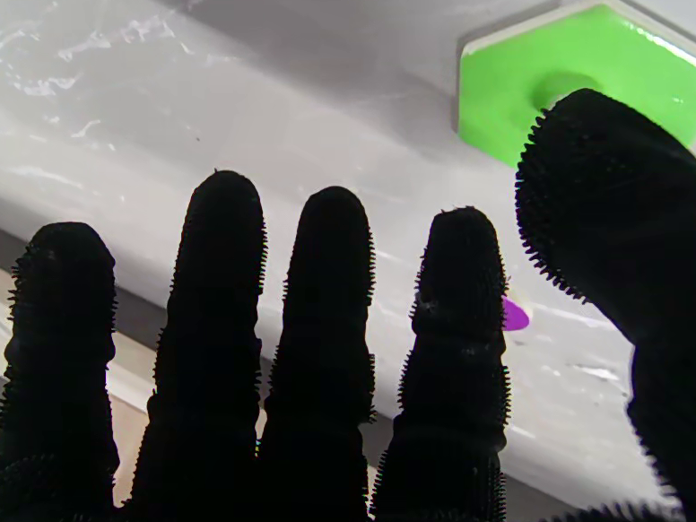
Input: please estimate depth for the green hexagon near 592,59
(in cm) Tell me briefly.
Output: 9.6 cm, roughly.
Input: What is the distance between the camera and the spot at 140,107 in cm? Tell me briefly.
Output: 17.3 cm, roughly.
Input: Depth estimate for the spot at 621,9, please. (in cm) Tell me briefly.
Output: About 8.7 cm.
